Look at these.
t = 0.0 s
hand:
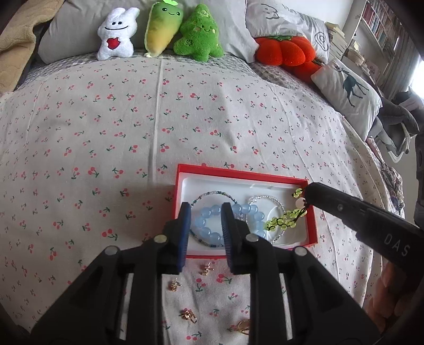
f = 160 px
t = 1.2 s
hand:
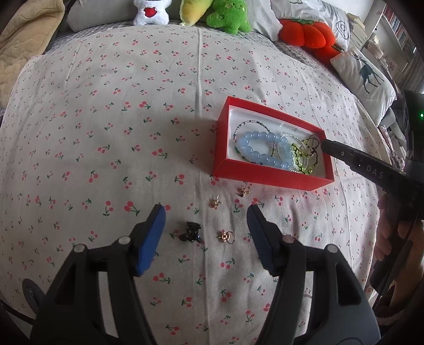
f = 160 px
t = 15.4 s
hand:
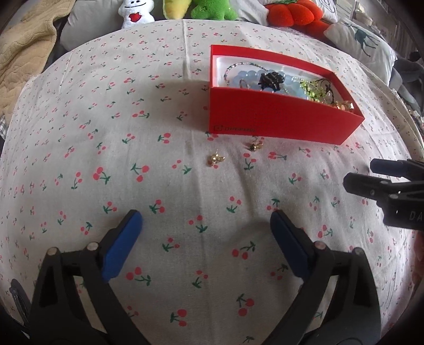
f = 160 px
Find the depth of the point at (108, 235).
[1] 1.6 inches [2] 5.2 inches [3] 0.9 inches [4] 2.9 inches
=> 4
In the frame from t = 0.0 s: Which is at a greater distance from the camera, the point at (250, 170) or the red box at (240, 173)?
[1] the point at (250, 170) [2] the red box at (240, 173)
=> 1
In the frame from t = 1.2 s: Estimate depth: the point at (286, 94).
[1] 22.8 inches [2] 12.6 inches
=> 2
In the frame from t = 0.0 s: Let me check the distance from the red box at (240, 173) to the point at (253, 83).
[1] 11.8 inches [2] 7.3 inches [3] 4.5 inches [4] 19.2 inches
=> 1
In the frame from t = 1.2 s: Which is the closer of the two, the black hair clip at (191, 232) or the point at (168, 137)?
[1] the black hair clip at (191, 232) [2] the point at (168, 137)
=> 1
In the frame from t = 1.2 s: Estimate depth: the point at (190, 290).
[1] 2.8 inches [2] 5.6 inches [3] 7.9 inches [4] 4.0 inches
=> 2
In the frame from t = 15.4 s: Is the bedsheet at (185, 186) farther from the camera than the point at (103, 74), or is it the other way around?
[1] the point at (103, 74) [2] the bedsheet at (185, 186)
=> 1
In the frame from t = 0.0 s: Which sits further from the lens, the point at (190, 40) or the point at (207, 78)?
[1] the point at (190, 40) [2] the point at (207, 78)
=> 1
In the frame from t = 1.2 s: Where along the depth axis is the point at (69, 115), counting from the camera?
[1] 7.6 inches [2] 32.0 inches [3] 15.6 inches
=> 1
